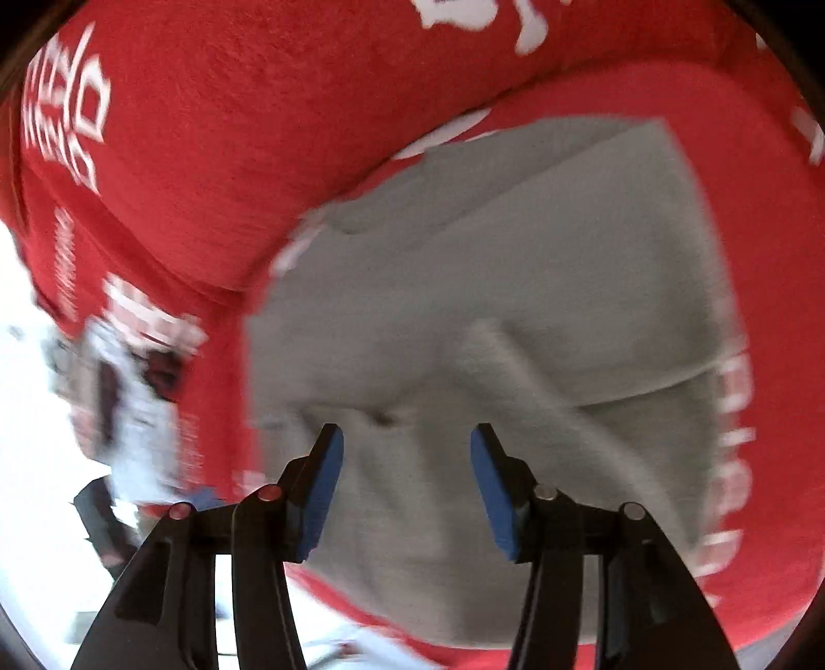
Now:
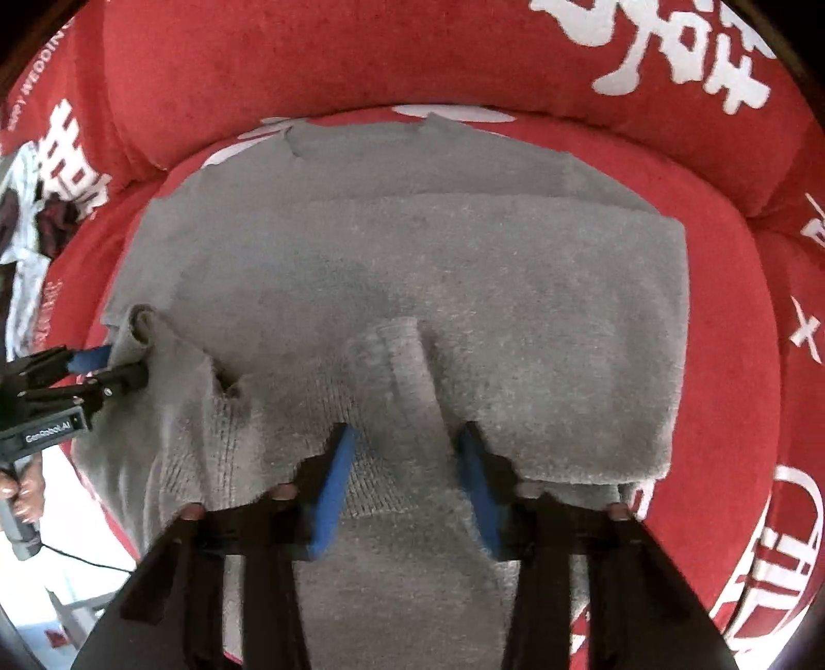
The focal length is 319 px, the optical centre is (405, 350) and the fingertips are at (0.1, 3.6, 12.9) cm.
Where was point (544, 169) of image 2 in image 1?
[531, 144]
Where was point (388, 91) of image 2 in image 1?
[382, 148]
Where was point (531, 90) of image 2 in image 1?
[482, 84]
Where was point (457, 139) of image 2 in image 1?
[456, 158]
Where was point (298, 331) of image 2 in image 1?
[418, 363]
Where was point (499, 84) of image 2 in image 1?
[456, 94]
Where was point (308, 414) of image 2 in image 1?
[449, 418]
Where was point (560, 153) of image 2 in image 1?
[536, 121]
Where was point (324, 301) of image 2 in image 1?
[424, 334]
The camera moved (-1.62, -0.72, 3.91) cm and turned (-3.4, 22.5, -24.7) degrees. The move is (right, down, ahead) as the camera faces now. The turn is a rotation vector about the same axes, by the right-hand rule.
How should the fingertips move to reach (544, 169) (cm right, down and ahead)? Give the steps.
Same point in image 1: (531, 144)
Lens distortion: too large to triangulate
Estimated depth ≈ 16.9 cm
Right of the camera ≈ 9.0 cm
Down from the camera ≈ -11.8 cm
From the fingertips = (right, down, depth) - fingertips = (9.0, -11.8, 16.9) - (0.1, 3.6, 12.9) = (8.9, -15.4, 4.0) cm
Between the fingers? no
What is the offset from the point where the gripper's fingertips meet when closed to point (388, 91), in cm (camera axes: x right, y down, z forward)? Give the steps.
Same point in image 1: (382, 148)
Lens distortion: too large to triangulate
Estimated depth ≈ 19.8 cm
Right of the camera ≈ -1.4 cm
Down from the camera ≈ -21.4 cm
From the fingertips = (right, down, depth) - fingertips = (-1.4, -21.4, 19.8) - (0.1, 3.6, 12.9) = (-1.5, -25.0, 6.9) cm
Between the fingers? no
